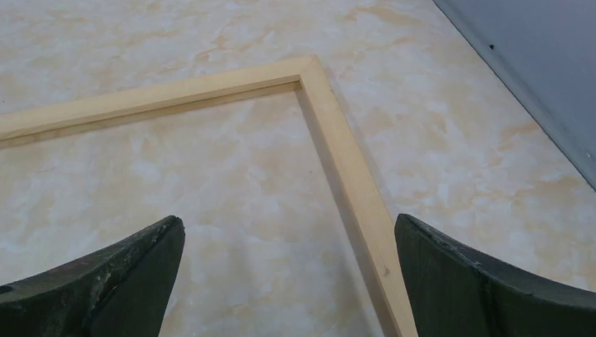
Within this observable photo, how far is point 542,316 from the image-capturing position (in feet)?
0.20

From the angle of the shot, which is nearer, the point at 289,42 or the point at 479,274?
the point at 479,274

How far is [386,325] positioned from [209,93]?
211 millimetres

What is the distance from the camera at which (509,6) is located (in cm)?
34.2

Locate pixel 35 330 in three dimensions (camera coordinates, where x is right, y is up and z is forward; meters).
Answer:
(-0.048, -0.030, 0.064)

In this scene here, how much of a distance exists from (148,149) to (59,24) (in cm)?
20.5

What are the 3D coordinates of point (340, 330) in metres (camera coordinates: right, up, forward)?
(0.023, -0.089, 0.194)

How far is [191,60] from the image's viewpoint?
32.3cm

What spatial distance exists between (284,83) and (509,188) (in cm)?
18.6

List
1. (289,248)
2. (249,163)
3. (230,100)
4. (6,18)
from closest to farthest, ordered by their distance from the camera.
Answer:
(289,248) → (249,163) → (230,100) → (6,18)

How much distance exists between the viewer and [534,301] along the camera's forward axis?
0.215 ft

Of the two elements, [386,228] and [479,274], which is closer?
[479,274]

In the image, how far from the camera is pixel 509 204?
237mm

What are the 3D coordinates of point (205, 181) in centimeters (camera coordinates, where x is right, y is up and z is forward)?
(-6.5, -0.9, 25.0)

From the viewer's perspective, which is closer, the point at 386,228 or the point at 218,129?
the point at 386,228

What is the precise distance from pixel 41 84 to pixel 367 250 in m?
0.31

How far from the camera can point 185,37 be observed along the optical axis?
1.123 feet

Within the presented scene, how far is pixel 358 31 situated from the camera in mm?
343

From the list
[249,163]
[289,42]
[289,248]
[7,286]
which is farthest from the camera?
[289,42]

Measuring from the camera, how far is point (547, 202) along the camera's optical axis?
237 millimetres

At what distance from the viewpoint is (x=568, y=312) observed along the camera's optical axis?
0.183 ft

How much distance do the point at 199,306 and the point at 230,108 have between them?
154 millimetres

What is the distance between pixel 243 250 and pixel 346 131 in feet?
0.38
